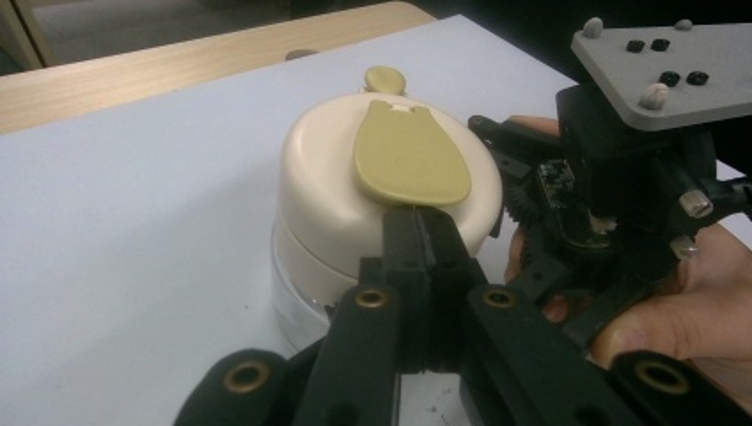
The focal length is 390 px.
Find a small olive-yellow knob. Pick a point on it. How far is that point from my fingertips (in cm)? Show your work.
Where the fingertips would meet: pixel (411, 235), depth ~ 11.2 cm
Small olive-yellow knob: pixel (383, 78), depth ~ 16.6 cm
Ahead = object depth - fingertip depth = 16.6 - 11.2 = 5.4 cm
Right of the fingertips ~ -0.6 cm
Down from the fingertips ~ -6.4 cm
Total distance = sqrt(ahead**2 + right**2 + down**2) = sqrt(5.4**2 + (-0.6)**2 + (-6.4)**2) = 8.4 cm
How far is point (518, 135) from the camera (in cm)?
17.8
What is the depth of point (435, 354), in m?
0.080
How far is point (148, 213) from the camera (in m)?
0.229
